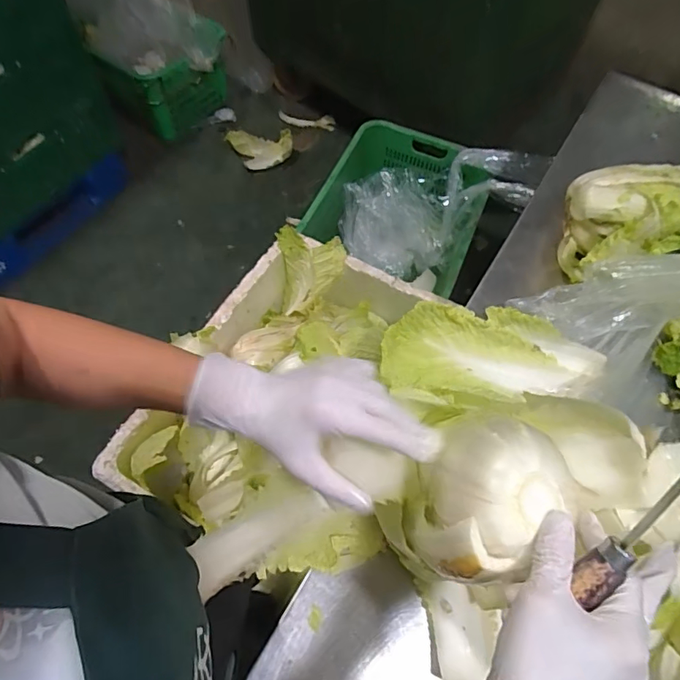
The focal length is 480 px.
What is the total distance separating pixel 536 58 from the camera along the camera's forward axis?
5.300 ft

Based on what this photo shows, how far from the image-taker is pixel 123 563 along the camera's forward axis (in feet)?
0.780

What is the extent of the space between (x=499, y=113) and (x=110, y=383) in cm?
187.1

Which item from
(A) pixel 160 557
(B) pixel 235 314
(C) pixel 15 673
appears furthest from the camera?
(B) pixel 235 314

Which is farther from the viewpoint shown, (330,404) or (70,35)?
(70,35)

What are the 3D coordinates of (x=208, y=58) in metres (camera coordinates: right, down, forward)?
(-0.459, -0.981, 1.679)

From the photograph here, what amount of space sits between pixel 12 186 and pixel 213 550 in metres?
1.481

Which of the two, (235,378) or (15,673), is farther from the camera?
(235,378)

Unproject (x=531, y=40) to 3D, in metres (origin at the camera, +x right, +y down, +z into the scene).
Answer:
(0.629, -0.981, 1.581)

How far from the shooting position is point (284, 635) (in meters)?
0.477

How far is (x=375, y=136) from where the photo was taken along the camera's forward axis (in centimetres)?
144.5

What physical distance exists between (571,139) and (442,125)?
1.211m

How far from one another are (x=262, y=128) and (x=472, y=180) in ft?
2.913

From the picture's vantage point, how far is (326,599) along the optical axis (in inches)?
19.38

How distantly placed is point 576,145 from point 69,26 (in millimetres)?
1329

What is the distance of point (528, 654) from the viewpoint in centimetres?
24.9

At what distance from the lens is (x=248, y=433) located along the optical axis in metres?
0.365

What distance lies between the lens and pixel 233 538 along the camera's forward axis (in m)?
0.443

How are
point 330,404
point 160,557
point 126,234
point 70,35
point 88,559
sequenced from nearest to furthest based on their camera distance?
1. point 88,559
2. point 160,557
3. point 330,404
4. point 70,35
5. point 126,234

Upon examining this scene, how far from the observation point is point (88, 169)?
1.575m

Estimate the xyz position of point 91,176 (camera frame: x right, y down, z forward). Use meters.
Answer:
(-0.821, -0.539, 1.591)

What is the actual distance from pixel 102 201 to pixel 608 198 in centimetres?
155.4

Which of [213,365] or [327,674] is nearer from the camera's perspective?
[213,365]
